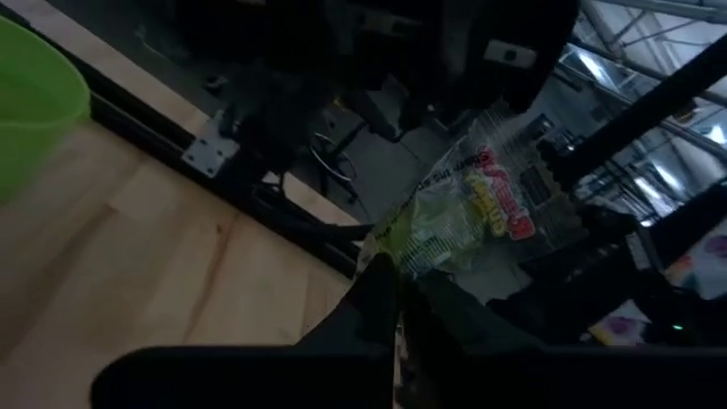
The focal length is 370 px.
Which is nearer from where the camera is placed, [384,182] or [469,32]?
[469,32]

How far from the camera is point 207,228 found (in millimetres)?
501

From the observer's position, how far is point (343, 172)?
2.858 meters

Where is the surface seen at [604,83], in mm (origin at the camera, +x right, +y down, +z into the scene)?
(2821, -1466, 4298)

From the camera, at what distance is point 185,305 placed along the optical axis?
40.6 cm

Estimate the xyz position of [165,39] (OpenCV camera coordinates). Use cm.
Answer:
(-138.0, -115.8, 250.5)

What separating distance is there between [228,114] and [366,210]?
2.176 m

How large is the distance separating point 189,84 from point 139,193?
2.213 metres

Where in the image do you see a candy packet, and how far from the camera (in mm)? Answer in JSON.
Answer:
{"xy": [468, 207], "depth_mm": 108}

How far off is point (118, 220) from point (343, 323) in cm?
44.6

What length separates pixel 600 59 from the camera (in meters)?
4.320

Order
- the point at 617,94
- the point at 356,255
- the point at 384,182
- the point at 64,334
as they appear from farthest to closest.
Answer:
the point at 617,94 → the point at 384,182 → the point at 356,255 → the point at 64,334

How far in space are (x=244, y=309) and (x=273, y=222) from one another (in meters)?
0.171

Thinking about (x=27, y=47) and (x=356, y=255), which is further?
(x=356, y=255)

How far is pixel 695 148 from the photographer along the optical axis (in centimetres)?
365.4

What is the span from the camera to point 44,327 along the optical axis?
0.998 feet

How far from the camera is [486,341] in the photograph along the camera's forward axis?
0.192 ft

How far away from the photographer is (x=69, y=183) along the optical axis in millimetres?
401
